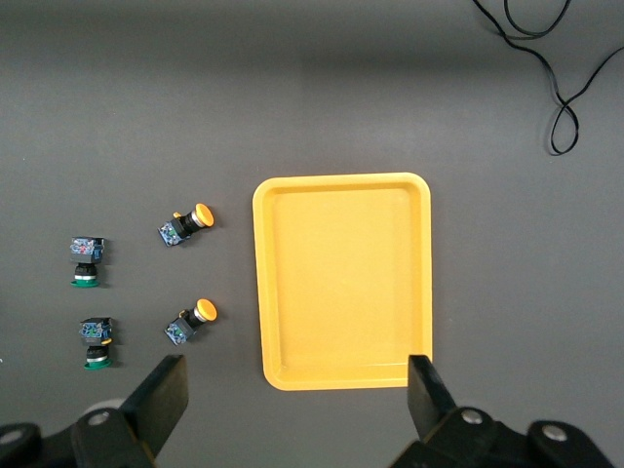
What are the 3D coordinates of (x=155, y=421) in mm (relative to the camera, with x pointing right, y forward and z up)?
(-53, 124, -62)

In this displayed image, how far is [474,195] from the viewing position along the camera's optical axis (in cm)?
58.5

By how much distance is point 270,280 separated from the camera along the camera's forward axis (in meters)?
0.59

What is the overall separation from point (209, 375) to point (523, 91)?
67.2 cm

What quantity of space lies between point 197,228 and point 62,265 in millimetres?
242

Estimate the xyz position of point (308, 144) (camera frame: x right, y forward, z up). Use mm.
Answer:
(-9, 583, 140)

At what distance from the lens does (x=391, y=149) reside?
58.1 centimetres

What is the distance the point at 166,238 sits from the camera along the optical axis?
22.84 inches

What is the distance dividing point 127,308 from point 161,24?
1.479ft

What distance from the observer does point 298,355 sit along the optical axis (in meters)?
0.62

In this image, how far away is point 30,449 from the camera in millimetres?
97

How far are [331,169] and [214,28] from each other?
276 mm

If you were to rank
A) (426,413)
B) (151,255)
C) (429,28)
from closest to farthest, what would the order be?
(426,413) → (429,28) → (151,255)

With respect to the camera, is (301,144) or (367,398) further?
(367,398)

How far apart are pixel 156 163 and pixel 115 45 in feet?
0.62

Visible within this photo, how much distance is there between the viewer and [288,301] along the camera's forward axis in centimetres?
60.9

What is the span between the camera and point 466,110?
0.57 m

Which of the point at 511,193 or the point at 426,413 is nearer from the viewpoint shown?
the point at 426,413

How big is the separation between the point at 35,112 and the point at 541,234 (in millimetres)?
819

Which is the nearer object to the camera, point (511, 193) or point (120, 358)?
point (511, 193)

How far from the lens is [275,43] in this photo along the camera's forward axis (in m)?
0.57

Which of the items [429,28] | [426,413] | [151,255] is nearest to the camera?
[426,413]

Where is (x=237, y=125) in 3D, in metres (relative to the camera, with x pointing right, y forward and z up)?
(-0.119, 0.583, 0.170)
